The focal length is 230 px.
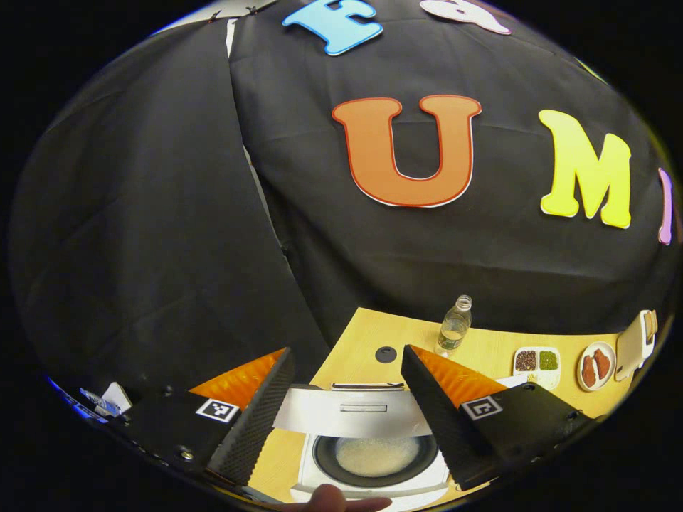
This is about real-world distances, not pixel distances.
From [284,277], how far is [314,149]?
1.395 feet

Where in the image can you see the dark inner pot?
(375,459)

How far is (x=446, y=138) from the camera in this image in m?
0.36

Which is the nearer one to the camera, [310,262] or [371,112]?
[371,112]

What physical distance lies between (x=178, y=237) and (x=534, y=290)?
2.950 feet

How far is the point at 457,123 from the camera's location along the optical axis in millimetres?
331

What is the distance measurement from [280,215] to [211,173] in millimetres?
244

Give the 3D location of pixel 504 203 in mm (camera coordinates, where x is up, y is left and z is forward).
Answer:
(128, -338, 375)

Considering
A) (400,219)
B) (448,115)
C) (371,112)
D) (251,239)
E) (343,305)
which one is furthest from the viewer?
(343,305)

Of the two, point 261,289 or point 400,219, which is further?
point 261,289

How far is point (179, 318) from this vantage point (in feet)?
1.51

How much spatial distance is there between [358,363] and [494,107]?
71.0 centimetres

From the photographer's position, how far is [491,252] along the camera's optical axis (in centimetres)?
44.3

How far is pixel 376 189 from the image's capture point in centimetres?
48.8

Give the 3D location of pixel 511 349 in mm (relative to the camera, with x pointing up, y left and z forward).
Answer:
(-262, -412, 396)

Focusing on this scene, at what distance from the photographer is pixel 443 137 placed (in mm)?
362

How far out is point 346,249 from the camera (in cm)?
58.8

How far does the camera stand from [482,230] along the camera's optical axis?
42.7 cm
